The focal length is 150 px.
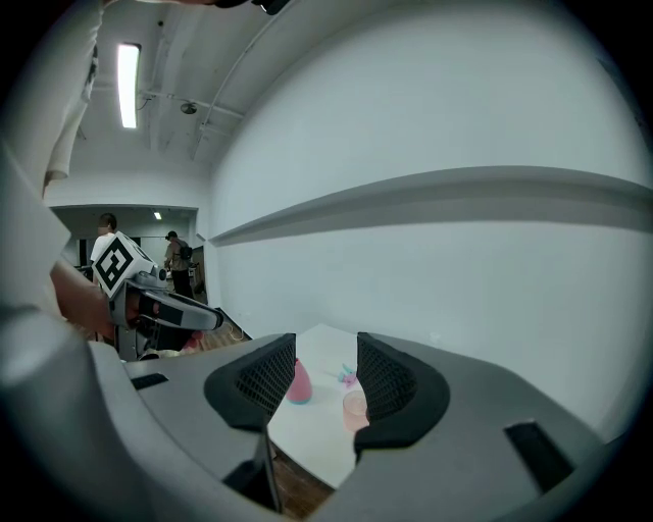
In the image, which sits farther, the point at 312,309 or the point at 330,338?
the point at 312,309

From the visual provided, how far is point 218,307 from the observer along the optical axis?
283.2 cm

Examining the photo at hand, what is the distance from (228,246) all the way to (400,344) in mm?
2648

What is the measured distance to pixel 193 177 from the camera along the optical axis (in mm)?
2414

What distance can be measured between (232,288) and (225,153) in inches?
84.87

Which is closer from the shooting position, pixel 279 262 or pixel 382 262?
pixel 382 262

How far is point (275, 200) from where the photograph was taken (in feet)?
3.318

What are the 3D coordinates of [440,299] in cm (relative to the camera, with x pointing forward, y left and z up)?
(55.1, -49.2, -16.9)

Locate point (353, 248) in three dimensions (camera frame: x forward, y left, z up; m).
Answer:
(0.820, -0.163, 0.058)

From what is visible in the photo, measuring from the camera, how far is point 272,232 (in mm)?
1329

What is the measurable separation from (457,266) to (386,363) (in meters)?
0.664

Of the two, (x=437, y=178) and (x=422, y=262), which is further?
(x=422, y=262)

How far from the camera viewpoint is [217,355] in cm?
6.2

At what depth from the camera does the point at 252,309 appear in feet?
5.583

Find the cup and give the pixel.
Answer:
(354,409)

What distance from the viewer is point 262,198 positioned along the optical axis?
3.724 feet

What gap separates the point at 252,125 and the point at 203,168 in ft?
7.067

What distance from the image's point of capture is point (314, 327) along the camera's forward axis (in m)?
0.867
